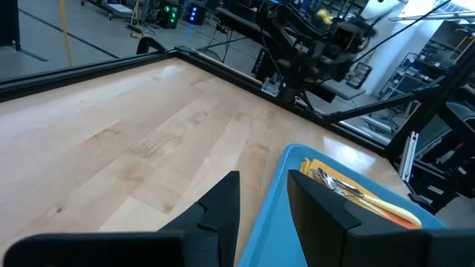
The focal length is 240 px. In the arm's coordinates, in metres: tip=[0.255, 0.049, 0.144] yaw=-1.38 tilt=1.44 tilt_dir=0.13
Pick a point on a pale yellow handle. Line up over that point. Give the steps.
Pale yellow handle: at (380, 203)
Spot straight below the gripper: below the picture
Offset right in the picture ≈ 0.322 m
Offset up in the picture ≈ 0.239 m
Picture right, in the arm's axes = (cos(yaw), sin(yaw)) = (cos(-1.38), sin(-1.38)) = (0.190, -0.982)
Picture up, in the arm's axes = (-sin(yaw), cos(yaw)) = (0.982, 0.190)
Move = offset right · picture right + offset up · picture up = 0.322 · (0.190, -0.982) + 0.239 · (0.982, 0.190) = (0.296, -0.271) m
Target = tip + move = (0.255, 0.049) + (0.296, -0.271) = (0.551, -0.222) m
Distance to move = √(0.296² + (-0.271)²) = 0.401 m
Lined up before the move (within 0.02 m)? 0.401 ≥ 0.02, so no
